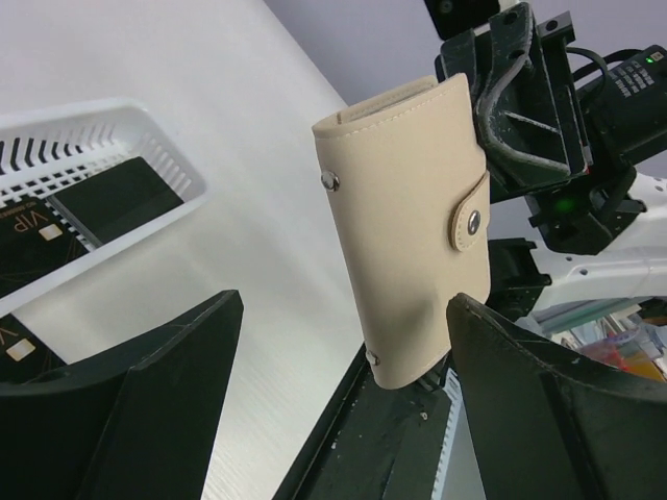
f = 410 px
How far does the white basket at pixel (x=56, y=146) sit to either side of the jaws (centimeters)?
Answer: Left 20.7 cm
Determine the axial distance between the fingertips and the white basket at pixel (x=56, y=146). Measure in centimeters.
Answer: 16.3 cm
